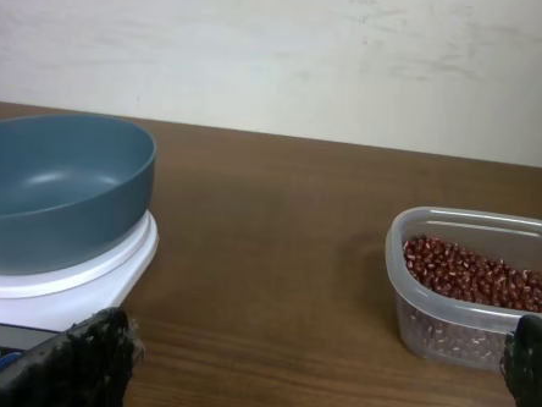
How far apart sideways are the gripper tips and the bowl at (44,176), and in what direction, in centimeters? No need to be exact. 26 centimetres to the left
How far ahead of the fingertips, along the approach axis, is the scale at (4,313), in centimeters? No need to be exact. ~13 centimetres
Based on this wrist cam shot, is the scale at (4,313) left of where the TCP is now? yes
How far does the arm still need to advance before the fingertips are even with the bowl at (44,176), in centimeters? No need to be exact. ~26 centimetres
